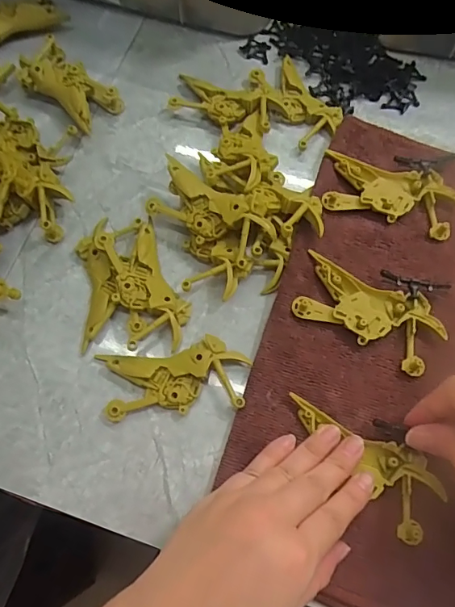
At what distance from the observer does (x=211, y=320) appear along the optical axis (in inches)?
13.32

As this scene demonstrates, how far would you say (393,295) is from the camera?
0.328 metres

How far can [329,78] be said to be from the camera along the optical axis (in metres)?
0.414

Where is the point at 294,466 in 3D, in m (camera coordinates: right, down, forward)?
(0.040, 0.098, 0.278)

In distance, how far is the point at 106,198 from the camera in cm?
37.4

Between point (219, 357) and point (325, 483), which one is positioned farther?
point (219, 357)

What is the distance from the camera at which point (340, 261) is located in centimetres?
34.4

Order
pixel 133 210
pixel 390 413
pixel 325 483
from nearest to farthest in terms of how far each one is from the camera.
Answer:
pixel 325 483 < pixel 390 413 < pixel 133 210

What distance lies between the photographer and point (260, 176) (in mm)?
348

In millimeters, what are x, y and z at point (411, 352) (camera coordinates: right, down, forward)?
(127, 34, 320)

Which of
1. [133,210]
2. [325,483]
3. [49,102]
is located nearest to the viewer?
[325,483]

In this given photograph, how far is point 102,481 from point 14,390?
0.090 meters

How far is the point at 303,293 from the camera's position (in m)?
0.339

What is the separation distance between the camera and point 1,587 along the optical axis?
41.1cm

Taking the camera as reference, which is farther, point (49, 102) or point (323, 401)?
point (49, 102)

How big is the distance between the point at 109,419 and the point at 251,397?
96 mm

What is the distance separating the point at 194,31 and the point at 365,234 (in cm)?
26.1

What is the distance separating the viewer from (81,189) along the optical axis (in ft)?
1.236

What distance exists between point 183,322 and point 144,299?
1.27 inches

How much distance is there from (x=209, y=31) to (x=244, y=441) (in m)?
0.376

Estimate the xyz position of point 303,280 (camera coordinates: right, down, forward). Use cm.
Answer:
(5.6, -1.7, 33.8)

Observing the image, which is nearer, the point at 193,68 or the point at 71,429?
the point at 71,429

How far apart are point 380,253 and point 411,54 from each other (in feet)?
0.696
